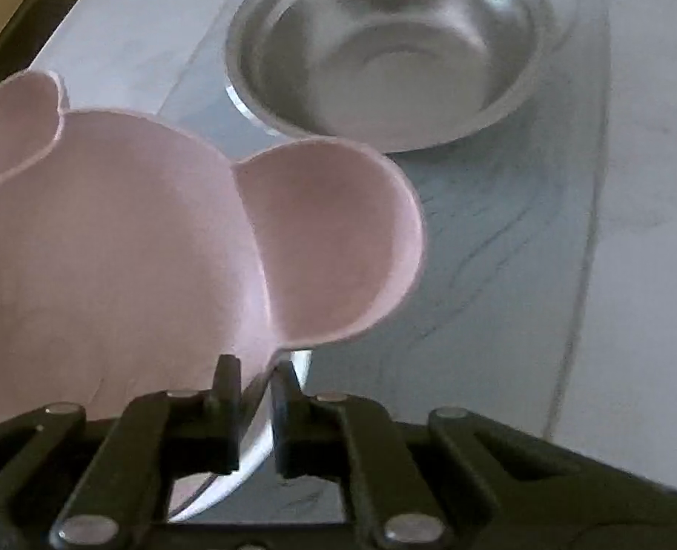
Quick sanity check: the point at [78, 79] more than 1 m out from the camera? no
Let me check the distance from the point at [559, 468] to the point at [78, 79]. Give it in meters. 0.460 m
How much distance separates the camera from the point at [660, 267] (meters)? 0.251 m
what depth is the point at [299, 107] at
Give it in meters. 0.326 m
